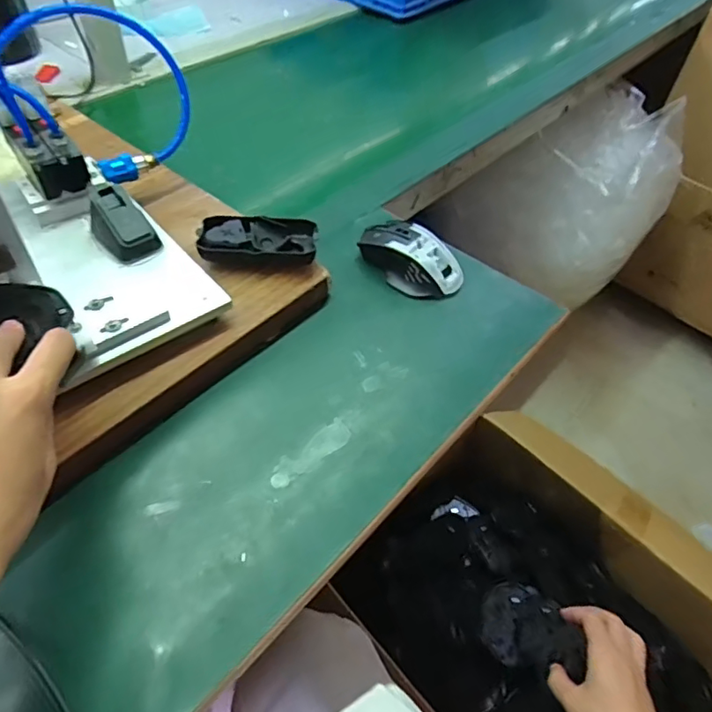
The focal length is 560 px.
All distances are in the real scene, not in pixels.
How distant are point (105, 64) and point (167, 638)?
2.490 feet

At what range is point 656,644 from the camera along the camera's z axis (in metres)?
0.793

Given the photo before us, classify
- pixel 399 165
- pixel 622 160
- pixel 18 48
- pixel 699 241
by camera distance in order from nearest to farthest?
1. pixel 399 165
2. pixel 18 48
3. pixel 622 160
4. pixel 699 241

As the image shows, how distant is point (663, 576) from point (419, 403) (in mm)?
550

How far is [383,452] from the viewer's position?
17.67 inches

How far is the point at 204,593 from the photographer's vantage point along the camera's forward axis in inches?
14.43

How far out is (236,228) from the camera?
522 millimetres

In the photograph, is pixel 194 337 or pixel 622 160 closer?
pixel 194 337

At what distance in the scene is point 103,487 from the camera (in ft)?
1.330

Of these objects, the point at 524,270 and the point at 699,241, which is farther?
the point at 699,241

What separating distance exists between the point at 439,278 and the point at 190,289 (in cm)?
23.5

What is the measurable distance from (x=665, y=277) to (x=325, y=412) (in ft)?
4.442

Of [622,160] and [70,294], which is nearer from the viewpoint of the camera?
[70,294]

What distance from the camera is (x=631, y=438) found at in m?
1.391

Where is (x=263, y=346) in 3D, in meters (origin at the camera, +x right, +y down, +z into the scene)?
(-0.080, -0.008, 0.487)

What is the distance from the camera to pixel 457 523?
0.825 metres

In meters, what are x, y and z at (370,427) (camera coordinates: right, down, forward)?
(0.012, 0.059, 0.462)

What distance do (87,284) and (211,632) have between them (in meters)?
0.287

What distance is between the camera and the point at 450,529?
0.819 m

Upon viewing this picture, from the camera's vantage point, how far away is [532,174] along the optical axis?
1.021 metres

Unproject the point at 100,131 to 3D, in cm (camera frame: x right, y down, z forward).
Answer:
(-30.9, -27.2, 67.9)

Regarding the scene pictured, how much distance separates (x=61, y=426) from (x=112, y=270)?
0.150 m

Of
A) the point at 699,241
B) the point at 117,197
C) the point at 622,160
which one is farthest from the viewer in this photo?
the point at 699,241
